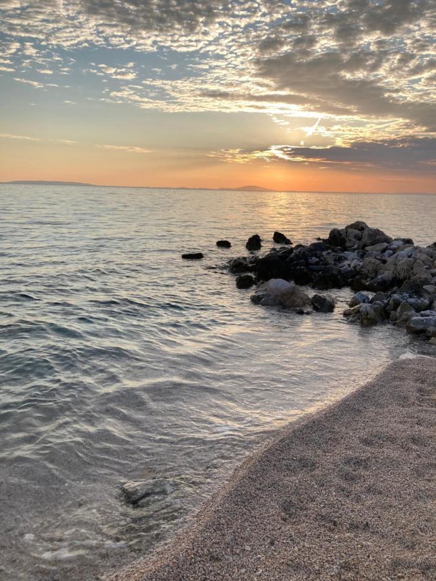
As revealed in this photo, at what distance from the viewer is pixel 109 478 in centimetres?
558

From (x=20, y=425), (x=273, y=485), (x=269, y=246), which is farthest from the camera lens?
(x=269, y=246)

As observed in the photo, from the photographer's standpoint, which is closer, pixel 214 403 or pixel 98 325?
pixel 214 403

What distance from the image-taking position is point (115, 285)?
58.7 feet

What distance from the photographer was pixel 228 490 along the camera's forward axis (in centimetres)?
505

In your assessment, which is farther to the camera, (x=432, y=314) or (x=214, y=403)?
(x=432, y=314)

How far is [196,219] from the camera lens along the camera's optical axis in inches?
2213

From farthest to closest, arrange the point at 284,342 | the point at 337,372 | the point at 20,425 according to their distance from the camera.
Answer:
1. the point at 284,342
2. the point at 337,372
3. the point at 20,425

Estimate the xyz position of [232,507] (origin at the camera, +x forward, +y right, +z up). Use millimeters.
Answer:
(4668, 165, -2413)

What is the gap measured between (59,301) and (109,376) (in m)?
7.02

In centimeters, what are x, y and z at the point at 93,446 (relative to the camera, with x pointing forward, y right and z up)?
(628, -185, -233)

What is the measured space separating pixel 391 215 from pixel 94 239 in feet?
188

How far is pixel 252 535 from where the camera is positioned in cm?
420

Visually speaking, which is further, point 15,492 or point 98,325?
point 98,325

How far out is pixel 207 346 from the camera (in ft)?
36.0

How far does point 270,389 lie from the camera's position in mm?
8406

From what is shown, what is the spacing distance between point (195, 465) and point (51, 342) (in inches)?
246

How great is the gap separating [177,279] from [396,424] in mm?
14829

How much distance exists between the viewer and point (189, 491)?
5.31 metres

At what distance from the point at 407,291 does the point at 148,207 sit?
224 ft

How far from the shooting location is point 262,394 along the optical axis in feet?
26.8

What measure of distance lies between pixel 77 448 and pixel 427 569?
4668mm

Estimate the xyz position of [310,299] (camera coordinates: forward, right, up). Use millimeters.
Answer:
(16656, 3659, -345)
